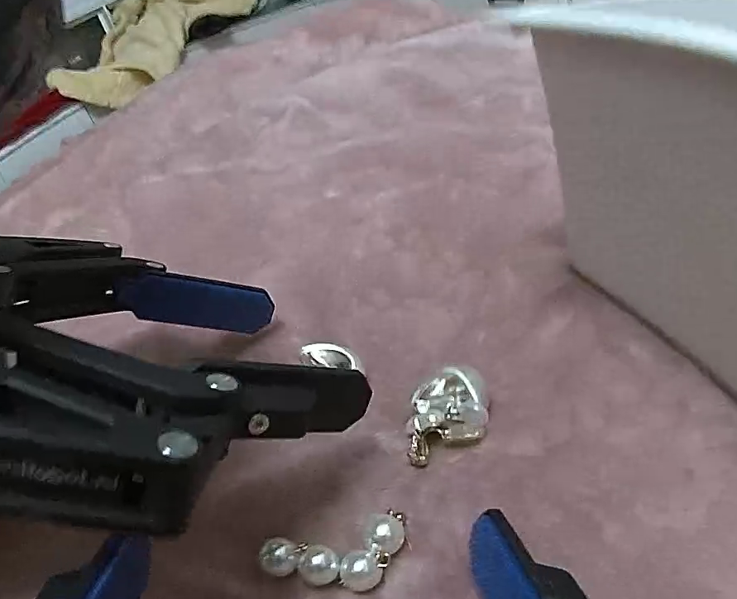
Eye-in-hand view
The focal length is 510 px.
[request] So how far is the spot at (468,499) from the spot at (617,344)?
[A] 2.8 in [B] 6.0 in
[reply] A
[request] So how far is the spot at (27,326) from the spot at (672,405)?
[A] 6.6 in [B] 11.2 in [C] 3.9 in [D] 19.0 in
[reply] A
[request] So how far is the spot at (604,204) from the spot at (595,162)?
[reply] 0.6 in
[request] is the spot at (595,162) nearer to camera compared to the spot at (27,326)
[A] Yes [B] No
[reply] B
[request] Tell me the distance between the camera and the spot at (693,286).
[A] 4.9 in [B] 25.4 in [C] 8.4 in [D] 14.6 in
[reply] A
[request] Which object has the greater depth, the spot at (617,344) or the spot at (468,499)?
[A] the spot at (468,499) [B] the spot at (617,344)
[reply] B
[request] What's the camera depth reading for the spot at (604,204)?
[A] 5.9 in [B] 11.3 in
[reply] A
